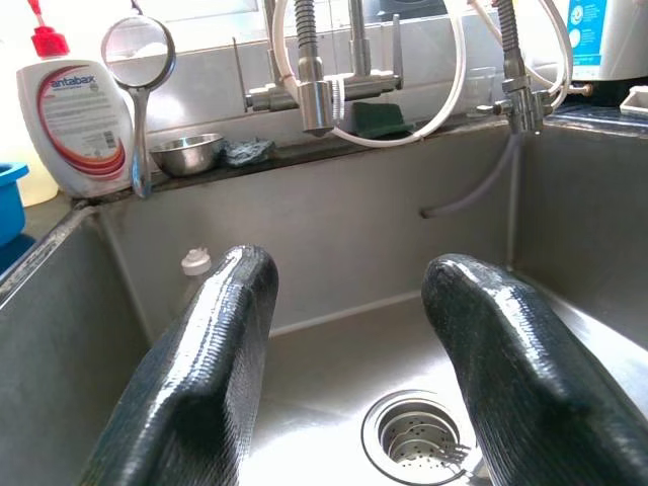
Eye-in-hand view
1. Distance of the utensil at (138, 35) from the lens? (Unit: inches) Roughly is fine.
around 18 inches
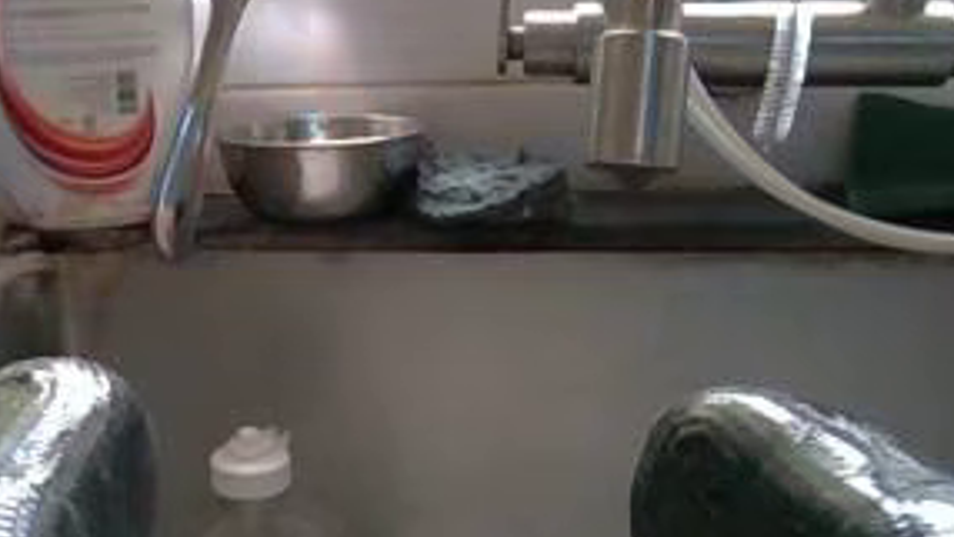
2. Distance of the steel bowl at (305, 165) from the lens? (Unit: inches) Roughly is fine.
around 21 inches
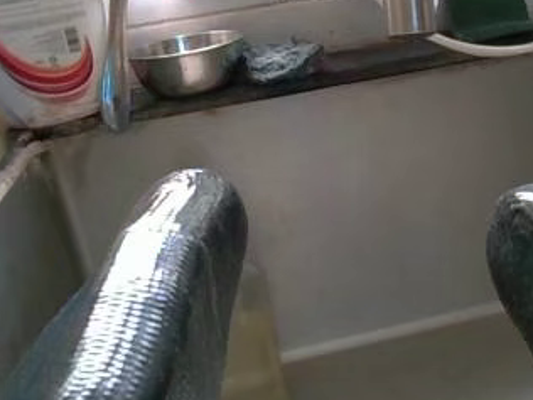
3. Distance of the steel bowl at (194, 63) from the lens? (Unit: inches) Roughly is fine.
around 19 inches
